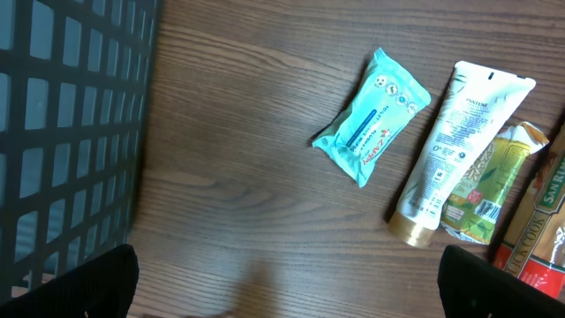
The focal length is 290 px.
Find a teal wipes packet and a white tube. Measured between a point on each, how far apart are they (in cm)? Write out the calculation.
Teal wipes packet: pixel (391, 98), depth ≈ 30.5 cm
White tube: pixel (487, 92), depth ≈ 30.5 cm
Gap across the image ≈ 10.4 cm
Depth gap = 30.5 − 30.5 = 0.0 cm
Distance = √(gap across the image² + depth gap²) = √(10.4² + 0.0²) = 10.4 cm
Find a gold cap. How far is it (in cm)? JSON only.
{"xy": [410, 232], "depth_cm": 31.2}
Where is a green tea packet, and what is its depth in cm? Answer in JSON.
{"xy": [478, 197], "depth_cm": 30.7}
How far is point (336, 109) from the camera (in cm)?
33.6
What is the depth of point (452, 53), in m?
0.328
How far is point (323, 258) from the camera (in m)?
0.363
